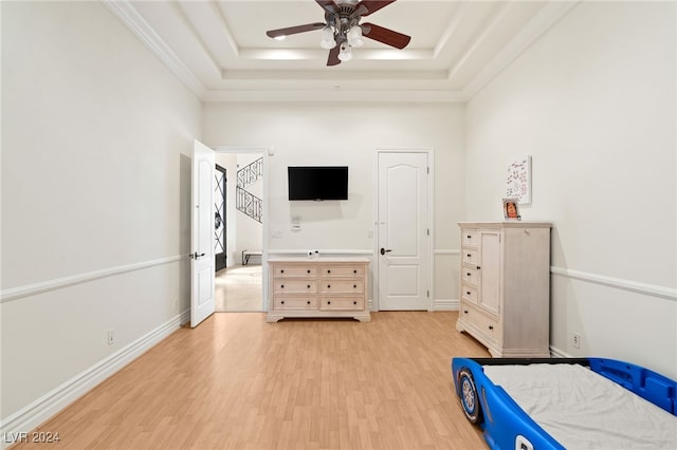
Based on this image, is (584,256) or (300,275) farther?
(300,275)

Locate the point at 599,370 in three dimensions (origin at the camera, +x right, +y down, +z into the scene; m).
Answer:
(1.88, 1.05, 2.12)

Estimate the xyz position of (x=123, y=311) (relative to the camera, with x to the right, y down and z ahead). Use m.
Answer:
(-2.02, 0.81, 2.76)

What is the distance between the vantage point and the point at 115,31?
8.75ft

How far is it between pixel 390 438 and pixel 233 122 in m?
4.42

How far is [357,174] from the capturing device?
452 centimetres

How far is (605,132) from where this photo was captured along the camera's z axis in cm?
225

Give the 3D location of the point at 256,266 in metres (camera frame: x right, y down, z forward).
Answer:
(-2.53, 1.29, 9.08)

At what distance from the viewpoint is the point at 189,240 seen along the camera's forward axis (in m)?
4.08

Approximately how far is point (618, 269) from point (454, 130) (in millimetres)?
3034

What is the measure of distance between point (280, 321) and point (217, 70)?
3466 millimetres

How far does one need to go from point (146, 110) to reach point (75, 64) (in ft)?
2.86

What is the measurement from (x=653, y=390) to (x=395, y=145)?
3707 mm

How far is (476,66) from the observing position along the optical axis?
3.78m

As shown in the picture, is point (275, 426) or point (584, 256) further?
point (584, 256)

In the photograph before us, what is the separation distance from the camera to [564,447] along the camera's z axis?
1344mm

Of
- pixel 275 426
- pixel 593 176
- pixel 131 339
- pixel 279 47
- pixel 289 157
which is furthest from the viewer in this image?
pixel 289 157

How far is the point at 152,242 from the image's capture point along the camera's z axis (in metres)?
3.23

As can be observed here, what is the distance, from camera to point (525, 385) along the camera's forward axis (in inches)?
75.5

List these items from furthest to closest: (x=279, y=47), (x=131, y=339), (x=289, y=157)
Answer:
(x=289, y=157) → (x=279, y=47) → (x=131, y=339)

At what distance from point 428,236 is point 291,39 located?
3275 mm

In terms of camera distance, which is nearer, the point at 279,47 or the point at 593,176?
the point at 593,176

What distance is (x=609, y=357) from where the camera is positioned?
2223 millimetres
